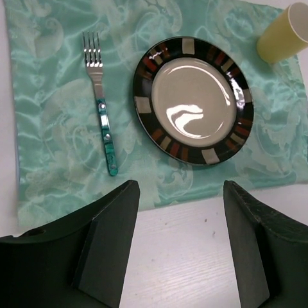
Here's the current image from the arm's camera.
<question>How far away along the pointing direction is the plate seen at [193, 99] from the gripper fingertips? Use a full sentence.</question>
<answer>Along the tool axis, the plate seen at [193, 99] sits beyond the tool tip by 270 millimetres.</answer>
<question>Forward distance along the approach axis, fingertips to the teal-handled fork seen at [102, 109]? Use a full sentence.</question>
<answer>The remaining forward travel before the fingers are even with the teal-handled fork seen at [102, 109] is 207 millimetres.</answer>
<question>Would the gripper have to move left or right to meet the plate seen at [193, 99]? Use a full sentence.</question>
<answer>The side of the gripper that the plate seen at [193, 99] is on is the right.</answer>
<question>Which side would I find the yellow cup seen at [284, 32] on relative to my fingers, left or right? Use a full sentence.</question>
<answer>To grasp the yellow cup seen at [284, 32], the jaws have to slide right.</answer>
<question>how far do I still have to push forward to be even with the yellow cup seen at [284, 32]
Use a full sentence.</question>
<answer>Ignoring sideways offset, the yellow cup seen at [284, 32] is ahead of the fingertips along the approach axis by 371 millimetres.</answer>
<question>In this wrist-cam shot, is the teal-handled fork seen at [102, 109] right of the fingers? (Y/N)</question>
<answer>N.</answer>
